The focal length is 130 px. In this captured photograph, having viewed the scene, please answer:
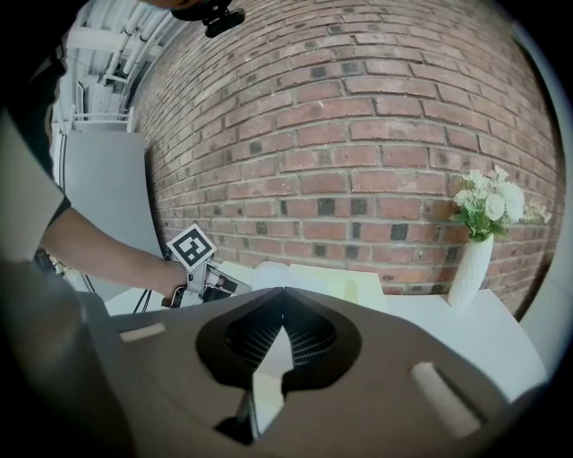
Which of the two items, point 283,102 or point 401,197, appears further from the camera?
point 283,102

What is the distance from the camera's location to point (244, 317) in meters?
0.06

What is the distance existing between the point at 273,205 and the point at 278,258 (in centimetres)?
16.9

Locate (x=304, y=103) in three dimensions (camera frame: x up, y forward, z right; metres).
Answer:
(0.300, 0.267, 0.045)

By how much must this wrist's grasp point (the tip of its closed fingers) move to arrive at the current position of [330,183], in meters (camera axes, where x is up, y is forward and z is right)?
(0.149, 0.198, 0.111)

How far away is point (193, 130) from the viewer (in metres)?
0.42

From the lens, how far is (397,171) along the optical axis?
23.9 cm

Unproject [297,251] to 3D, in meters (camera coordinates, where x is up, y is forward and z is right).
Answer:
(-0.079, 0.387, 0.032)

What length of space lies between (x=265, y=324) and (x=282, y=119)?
40.4 centimetres

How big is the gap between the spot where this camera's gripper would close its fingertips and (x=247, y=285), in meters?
0.21

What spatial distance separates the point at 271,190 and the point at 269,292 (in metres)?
0.31

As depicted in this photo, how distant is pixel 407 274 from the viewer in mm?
281

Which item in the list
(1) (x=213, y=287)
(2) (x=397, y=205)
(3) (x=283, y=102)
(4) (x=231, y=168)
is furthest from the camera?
(4) (x=231, y=168)

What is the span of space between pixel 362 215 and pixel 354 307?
27.4cm

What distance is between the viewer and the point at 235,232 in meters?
0.46

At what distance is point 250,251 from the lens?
45.8cm

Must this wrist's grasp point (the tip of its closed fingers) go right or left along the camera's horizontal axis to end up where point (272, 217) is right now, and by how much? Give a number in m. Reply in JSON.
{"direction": "left", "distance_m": 0.033}

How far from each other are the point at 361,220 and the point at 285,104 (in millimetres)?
354

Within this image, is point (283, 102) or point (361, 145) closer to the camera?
point (361, 145)

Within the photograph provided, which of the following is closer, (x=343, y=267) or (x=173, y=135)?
(x=343, y=267)

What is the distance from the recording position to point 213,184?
1.452 ft

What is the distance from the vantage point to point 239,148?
36.7cm

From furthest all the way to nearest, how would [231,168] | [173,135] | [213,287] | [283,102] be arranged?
[173,135], [231,168], [283,102], [213,287]

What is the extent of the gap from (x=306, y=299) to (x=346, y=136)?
329 millimetres

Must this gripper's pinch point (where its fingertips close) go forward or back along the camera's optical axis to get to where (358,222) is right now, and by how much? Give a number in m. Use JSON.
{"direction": "forward", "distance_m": 0.197}

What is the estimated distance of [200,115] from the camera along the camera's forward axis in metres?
0.39

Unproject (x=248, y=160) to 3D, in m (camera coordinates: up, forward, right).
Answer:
(0.187, 0.366, -0.111)
